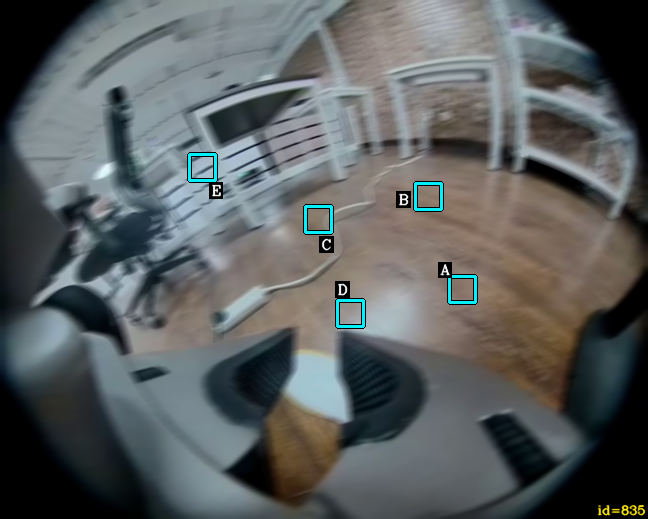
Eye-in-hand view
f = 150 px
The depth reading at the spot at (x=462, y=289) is 27.4 centimeters.
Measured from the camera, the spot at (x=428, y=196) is 59.1 centimeters away.
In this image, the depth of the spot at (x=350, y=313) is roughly 33.4 centimeters.
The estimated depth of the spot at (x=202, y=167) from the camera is 138.3 centimeters.
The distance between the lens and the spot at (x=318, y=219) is 72.1 centimeters.
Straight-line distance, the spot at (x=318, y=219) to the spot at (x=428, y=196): 53.3 centimeters.
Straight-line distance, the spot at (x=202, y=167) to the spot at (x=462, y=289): 234.6 centimeters.
